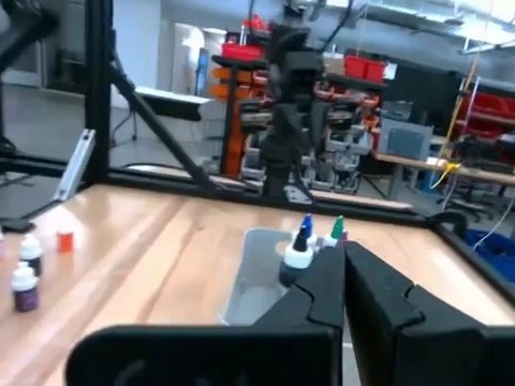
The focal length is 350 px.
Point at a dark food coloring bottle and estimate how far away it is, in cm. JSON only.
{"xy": [24, 282], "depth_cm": 32.5}
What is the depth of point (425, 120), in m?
4.62
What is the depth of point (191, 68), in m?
4.76
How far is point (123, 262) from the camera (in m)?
0.45
